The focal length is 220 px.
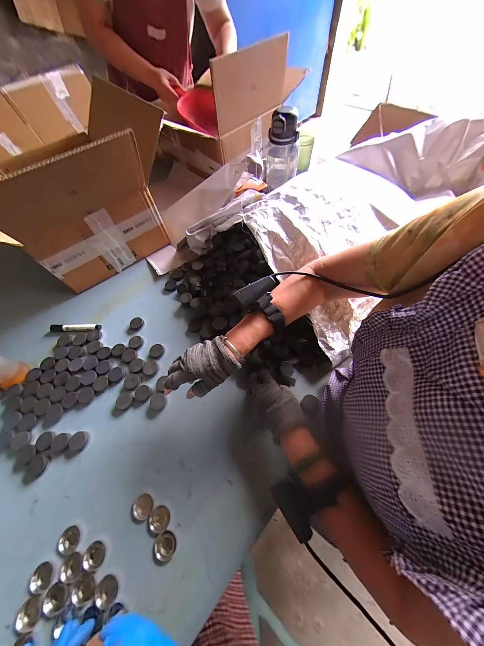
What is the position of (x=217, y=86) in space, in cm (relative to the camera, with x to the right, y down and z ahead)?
(-7.3, -70.5, 64.8)

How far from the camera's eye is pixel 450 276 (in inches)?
7.91

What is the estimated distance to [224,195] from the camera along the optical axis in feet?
2.10

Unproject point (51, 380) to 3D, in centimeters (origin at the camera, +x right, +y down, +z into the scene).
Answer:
(-43.4, 13.0, 49.4)

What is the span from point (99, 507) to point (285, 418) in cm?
35.7

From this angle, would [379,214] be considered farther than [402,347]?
Yes

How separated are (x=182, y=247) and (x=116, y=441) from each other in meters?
0.52

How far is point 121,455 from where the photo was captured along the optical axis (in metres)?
0.41

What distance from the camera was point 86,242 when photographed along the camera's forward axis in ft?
1.83

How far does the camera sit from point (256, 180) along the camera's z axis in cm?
69.7

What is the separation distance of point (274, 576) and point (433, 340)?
1.06 meters

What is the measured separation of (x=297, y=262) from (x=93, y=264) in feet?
1.81

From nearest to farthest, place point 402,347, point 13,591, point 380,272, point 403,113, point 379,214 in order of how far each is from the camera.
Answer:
point 402,347 < point 380,272 < point 13,591 < point 379,214 < point 403,113

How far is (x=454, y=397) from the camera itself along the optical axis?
0.598 feet

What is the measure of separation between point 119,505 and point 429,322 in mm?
531

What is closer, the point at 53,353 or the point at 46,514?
the point at 46,514

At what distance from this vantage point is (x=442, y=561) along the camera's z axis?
17.0 centimetres

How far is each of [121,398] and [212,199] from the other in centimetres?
59.2

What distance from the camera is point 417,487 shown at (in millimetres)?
186

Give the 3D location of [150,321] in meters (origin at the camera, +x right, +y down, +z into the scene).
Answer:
(-0.239, -0.004, 0.567)

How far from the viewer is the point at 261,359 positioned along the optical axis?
46.1cm

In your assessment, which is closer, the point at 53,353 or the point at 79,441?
the point at 79,441

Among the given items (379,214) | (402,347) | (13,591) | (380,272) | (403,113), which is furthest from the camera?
(403,113)
